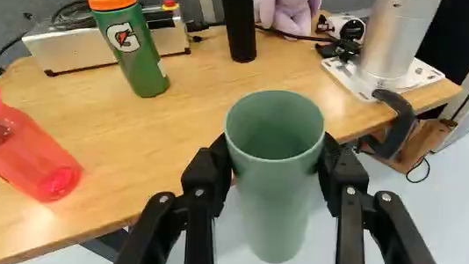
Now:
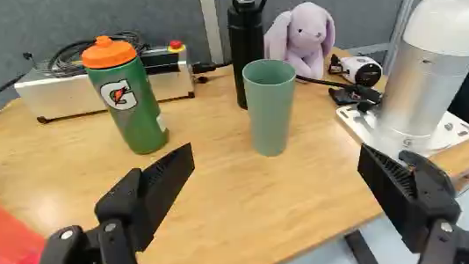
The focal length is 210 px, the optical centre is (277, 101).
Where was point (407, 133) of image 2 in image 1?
[380, 76]
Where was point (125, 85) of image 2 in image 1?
[128, 28]
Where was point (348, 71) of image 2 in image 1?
[333, 28]
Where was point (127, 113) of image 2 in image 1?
[131, 56]
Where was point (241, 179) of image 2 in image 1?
hidden
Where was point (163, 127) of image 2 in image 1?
[164, 72]
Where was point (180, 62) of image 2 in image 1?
[175, 18]
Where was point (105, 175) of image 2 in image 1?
[115, 113]
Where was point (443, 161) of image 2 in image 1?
[411, 97]
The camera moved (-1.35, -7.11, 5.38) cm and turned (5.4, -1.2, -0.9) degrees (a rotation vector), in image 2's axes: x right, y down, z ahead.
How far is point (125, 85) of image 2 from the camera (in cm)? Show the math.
In image 1: (128, 28)
Lens distortion: small
Corrected for the turn = (128, 28) rotated by (-5.4, 1.2, 0.9) degrees = (139, 48)
Shift in y = 48 - 85 = -37 px
Pixels from centre = 48 - 101 = -53 px
Depth = (focal length * move down - pixels from centre * move ahead) / shift = (210 * (-7.11) - (-53) * 5.38) / (-37) = (-1493.1 - (-285.14)) / (-37) = -1207.96 / (-37) = 32.6 cm
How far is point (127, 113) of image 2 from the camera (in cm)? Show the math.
In image 1: (131, 56)
Lens distortion: small
Corrected for the turn = (131, 56) rotated by (-5.4, 1.2, 0.9) degrees = (140, 75)
Shift in y = 75 - 113 = -38 px
Pixels from centre = 75 - 101 = -26 px
Depth = (focal length * move down - pixels from centre * move ahead) / shift = (210 * (-7.11) - (-26) * 5.38) / (-38) = (-1493.1 - (-139.88)) / (-38) = -1353.22 / (-38) = 35.6 cm
